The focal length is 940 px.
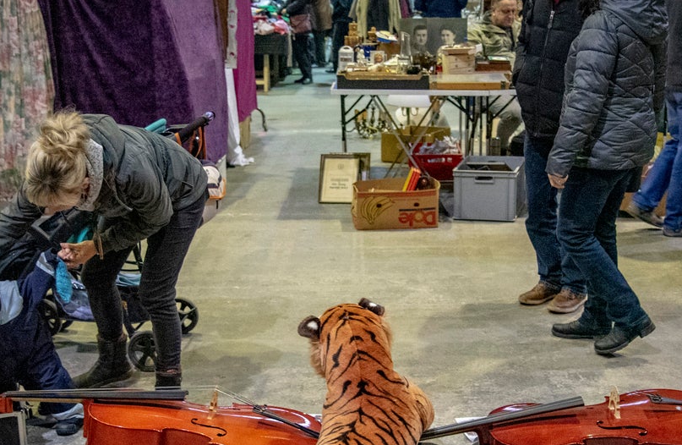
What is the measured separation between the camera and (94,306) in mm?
3908

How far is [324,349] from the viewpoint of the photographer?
123 inches

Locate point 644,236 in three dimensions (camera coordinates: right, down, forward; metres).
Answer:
(1.98, 0.09, 6.12)

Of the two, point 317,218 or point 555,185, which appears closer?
point 555,185

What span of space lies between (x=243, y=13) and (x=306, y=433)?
642 cm

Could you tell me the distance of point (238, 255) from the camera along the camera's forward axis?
19.5ft

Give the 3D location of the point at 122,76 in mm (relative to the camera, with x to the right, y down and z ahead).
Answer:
(-1523, -1017, 6576)

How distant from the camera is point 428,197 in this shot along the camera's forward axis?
638cm

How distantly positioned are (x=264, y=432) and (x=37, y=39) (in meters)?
4.35

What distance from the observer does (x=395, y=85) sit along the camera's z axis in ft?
22.2

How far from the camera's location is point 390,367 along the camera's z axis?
3.13 metres

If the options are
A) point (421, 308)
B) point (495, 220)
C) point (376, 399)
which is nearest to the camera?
point (376, 399)

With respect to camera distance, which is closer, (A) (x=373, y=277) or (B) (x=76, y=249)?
(B) (x=76, y=249)

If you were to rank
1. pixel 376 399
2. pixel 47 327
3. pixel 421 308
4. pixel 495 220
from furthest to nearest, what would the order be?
1. pixel 495 220
2. pixel 421 308
3. pixel 47 327
4. pixel 376 399

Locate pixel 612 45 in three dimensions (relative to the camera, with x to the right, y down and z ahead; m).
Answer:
(1.13, -0.73, 3.90)

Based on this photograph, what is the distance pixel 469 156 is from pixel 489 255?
4.15ft

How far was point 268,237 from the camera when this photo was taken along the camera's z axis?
6.35m

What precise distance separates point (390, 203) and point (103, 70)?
7.26 feet

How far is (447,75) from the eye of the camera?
262 inches

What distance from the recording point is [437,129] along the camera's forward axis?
7551mm

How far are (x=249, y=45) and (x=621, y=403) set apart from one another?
6.88 m

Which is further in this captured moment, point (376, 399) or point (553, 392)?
point (553, 392)

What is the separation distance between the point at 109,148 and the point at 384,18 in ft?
31.0
